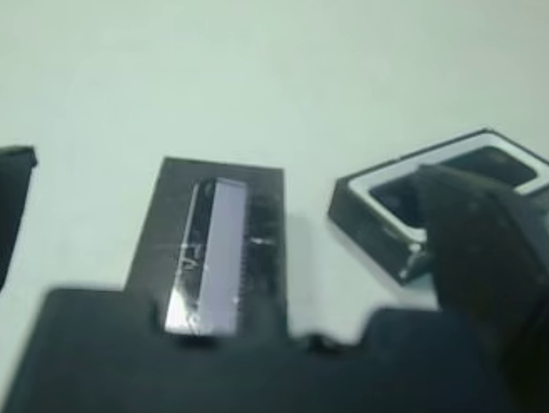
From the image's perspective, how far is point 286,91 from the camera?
322 mm

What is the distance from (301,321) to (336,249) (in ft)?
0.14

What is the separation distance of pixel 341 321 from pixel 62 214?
4.96 inches

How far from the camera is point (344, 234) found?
0.738 ft

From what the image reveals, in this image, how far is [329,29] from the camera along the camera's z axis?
41.4cm

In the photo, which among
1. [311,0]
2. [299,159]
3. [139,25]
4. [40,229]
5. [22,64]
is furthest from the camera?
[311,0]

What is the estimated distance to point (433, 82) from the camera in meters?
0.36

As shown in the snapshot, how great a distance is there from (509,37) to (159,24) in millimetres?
298

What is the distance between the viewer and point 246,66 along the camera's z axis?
13.51 inches

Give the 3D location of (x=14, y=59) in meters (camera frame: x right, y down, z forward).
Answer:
(-0.171, -0.097, 0.310)

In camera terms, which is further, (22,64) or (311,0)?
(311,0)

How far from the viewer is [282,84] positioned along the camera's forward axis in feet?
1.08

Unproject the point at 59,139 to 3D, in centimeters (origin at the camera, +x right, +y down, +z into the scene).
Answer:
(-11.3, -3.5, 25.0)

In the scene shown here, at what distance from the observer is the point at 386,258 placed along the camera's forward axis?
0.21 m

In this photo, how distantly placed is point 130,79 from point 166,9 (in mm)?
129

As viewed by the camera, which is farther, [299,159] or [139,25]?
[139,25]

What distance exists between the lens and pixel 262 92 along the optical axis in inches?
12.53

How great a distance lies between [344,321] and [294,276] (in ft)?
0.09

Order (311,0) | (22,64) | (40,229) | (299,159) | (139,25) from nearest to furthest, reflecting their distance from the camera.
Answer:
(40,229) → (299,159) → (22,64) → (139,25) → (311,0)

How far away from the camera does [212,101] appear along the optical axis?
0.991 ft

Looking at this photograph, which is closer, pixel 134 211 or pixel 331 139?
pixel 134 211

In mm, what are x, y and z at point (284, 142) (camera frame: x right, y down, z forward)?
(5, -35, 276)

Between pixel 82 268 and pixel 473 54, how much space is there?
13.77 inches
